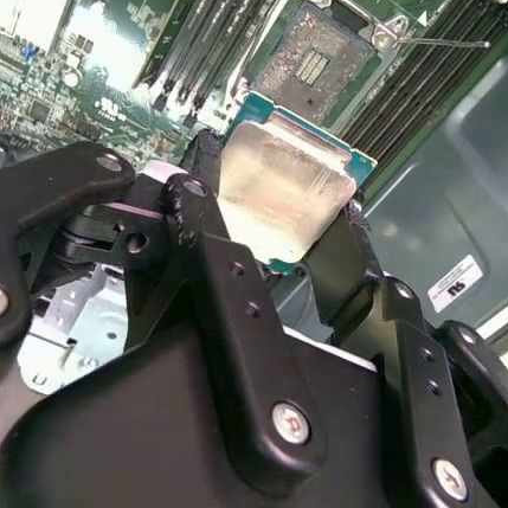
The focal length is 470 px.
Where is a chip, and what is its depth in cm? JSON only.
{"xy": [320, 55], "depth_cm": 27.2}
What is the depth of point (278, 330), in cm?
7.7
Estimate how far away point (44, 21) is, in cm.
25.9
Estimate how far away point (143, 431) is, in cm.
5.9
